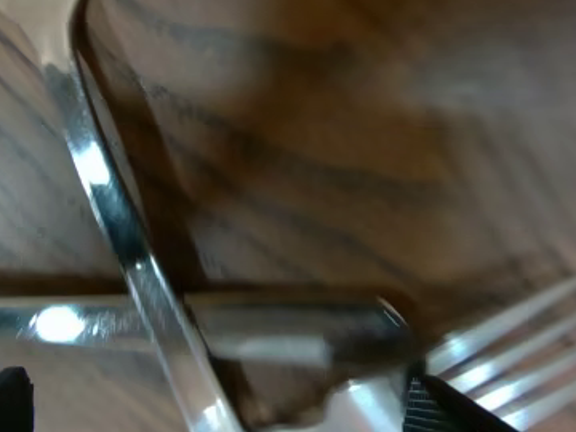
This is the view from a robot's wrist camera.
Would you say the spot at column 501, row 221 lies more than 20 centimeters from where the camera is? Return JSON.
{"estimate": false}

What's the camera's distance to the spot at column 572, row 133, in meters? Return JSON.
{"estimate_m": 0.094}

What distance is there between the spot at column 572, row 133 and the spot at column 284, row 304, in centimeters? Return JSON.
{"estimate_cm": 6.0}

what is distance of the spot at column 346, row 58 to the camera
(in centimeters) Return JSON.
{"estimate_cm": 8.9}

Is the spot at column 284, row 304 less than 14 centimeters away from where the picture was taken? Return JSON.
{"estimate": true}

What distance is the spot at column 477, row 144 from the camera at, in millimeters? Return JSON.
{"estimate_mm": 95}

